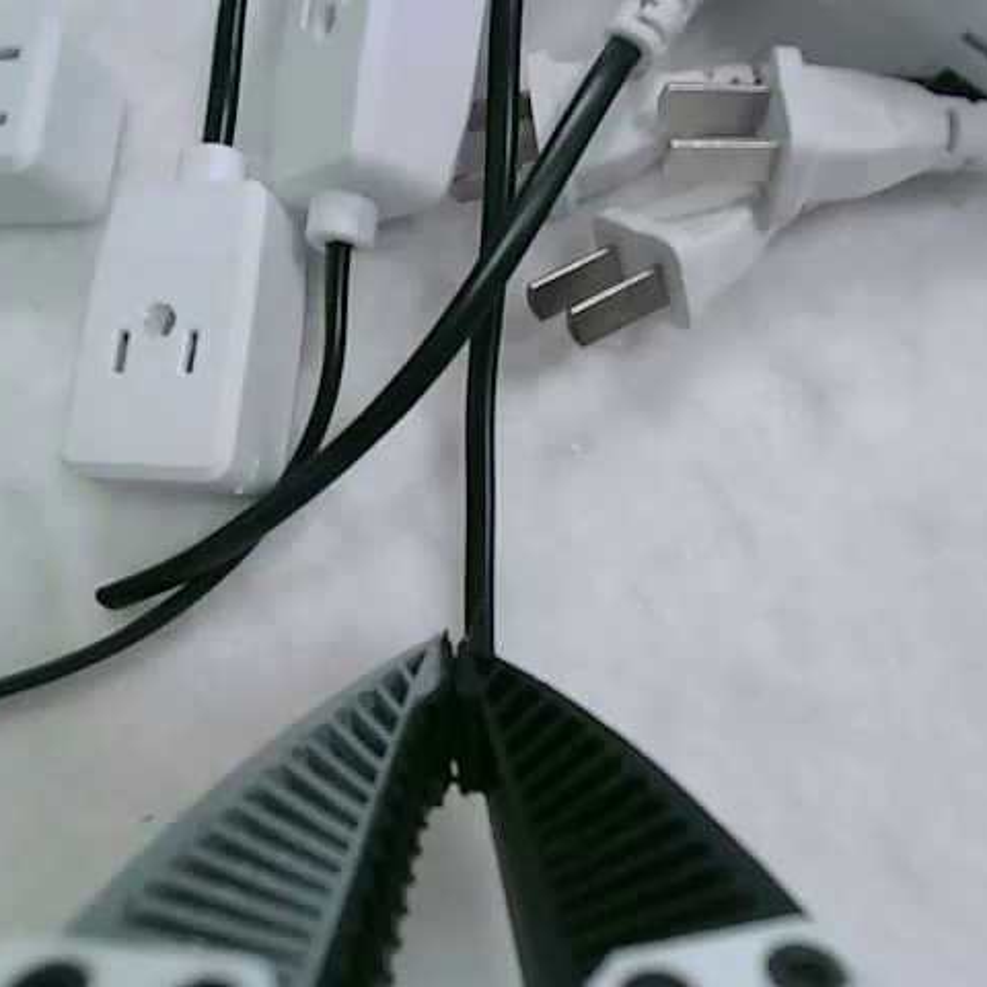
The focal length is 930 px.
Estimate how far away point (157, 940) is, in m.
0.08
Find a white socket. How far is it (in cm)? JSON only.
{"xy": [177, 338], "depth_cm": 12.6}
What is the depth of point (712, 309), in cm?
12.9
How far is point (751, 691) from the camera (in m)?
0.12
